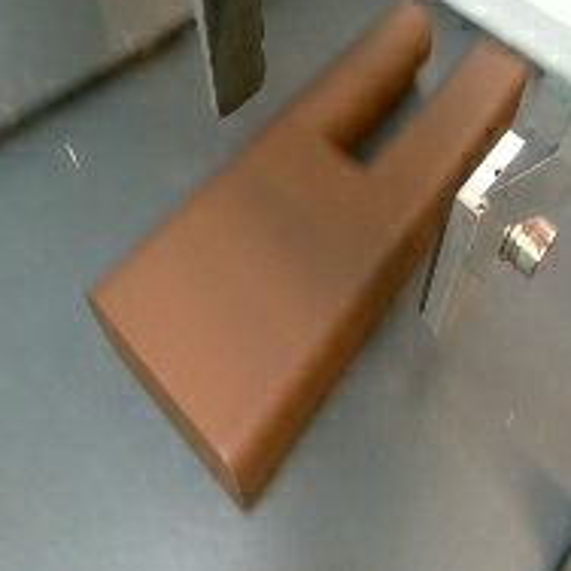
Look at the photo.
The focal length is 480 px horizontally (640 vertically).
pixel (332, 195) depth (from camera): 5.5 inches.
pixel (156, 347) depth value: 4.6 inches.
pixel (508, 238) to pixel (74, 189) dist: 5.9 inches.
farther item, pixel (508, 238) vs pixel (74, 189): Pixel (74, 189).
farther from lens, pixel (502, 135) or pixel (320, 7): Pixel (320, 7).
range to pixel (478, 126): 6.0 inches.
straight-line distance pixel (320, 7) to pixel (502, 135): 4.2 inches.
